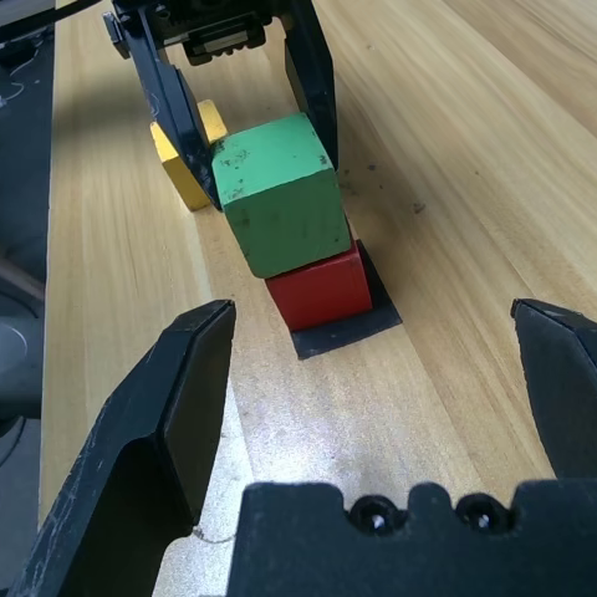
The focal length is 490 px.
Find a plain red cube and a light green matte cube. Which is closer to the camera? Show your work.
Plain red cube: at (320, 292), depth ≈ 20.9 cm
Light green matte cube: at (277, 189), depth ≈ 16.8 cm
Comparison: 16.8 < 20.9
Closer: light green matte cube
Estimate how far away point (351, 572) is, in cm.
5.3
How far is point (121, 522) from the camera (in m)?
0.073
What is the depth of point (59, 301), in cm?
26.5
